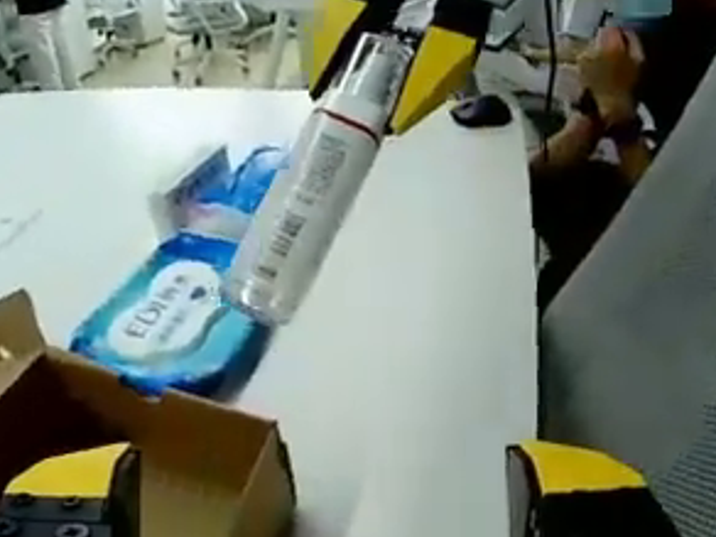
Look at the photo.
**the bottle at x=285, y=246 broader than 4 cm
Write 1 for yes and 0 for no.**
0

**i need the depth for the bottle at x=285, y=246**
Its depth is about 187 mm.

